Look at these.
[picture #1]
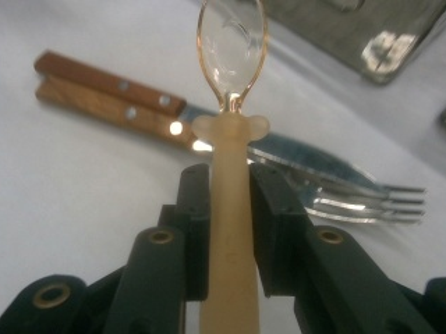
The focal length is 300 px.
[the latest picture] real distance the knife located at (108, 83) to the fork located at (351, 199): 6 inches
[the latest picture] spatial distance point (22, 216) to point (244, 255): 5 inches
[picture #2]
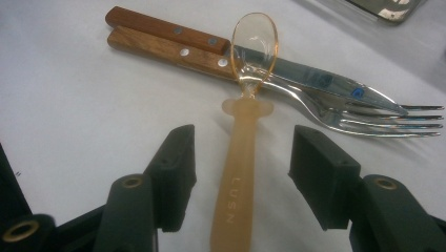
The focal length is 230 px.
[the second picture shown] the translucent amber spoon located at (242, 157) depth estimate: 4 inches
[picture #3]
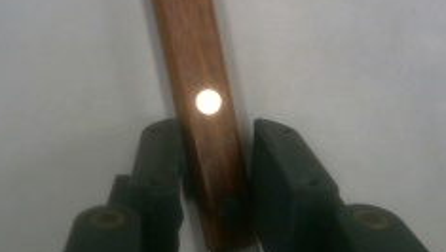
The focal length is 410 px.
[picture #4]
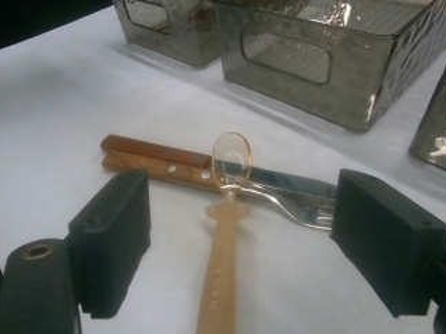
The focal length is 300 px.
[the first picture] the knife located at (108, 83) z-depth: 7 inches
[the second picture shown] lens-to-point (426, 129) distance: 5 inches
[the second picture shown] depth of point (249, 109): 5 inches
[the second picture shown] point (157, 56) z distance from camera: 6 inches
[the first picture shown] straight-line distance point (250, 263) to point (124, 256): 3 inches
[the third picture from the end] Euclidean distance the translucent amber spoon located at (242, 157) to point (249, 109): 1 inch
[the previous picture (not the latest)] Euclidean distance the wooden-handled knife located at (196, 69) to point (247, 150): 1 inch
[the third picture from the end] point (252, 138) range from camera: 5 inches
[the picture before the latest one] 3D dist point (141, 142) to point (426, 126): 3 inches
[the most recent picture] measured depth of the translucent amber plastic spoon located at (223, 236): 7 inches
